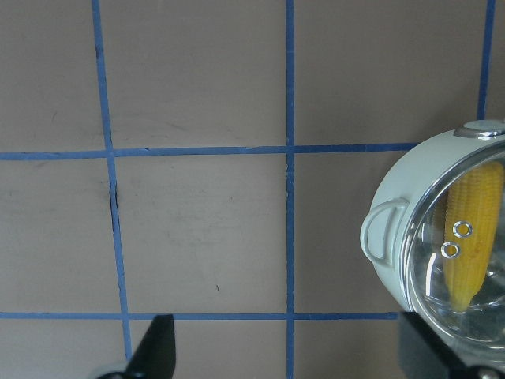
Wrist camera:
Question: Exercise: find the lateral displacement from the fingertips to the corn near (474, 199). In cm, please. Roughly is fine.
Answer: Just about 22 centimeters right.

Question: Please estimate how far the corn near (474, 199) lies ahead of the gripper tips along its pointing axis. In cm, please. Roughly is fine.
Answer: It's 23 centimeters.

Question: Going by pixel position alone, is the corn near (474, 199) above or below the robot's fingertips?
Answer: In the frame, the corn near (474, 199) is above the robot's fingertips.

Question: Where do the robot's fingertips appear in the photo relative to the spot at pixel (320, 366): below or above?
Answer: The robot's fingertips appear above the spot at pixel (320, 366) in the photo.

